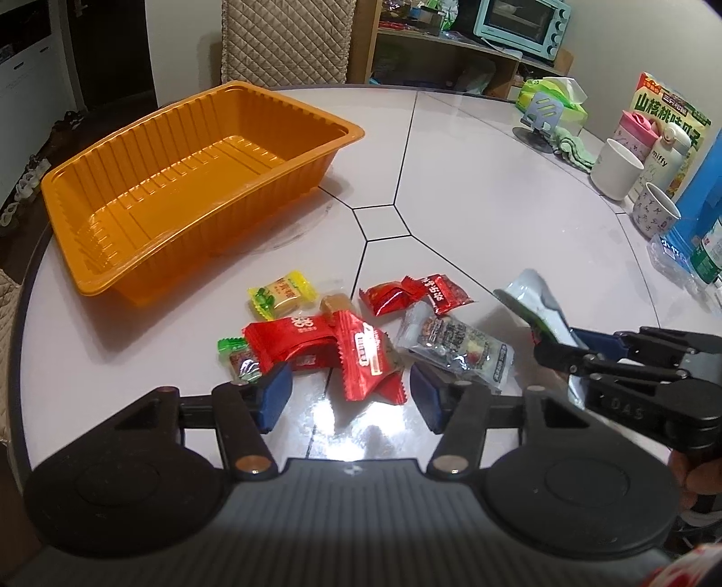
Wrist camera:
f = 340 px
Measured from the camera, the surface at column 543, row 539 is 0.035 meters away.
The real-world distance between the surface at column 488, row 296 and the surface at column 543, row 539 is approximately 0.264 meters.
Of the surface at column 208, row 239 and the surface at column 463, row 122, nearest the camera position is the surface at column 208, row 239.
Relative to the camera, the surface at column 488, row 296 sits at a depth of 0.281 meters.
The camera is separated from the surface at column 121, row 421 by 0.067 meters.
